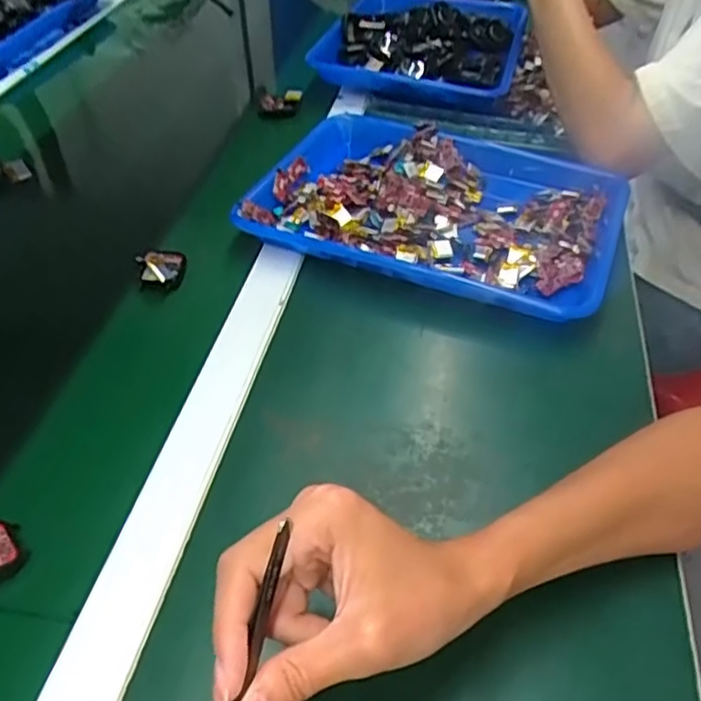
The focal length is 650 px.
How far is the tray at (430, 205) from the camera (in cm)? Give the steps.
Edge pixels: (264, 178), (611, 268)
Real span ~ 35.7 cm
Span in the image = sqrt((611 - 264)**2 + (268 - 178)**2) = 358 px
Distance from the camera = focal length * real span / span in the image = 650 * 35.7 / 358 = 64.8 cm
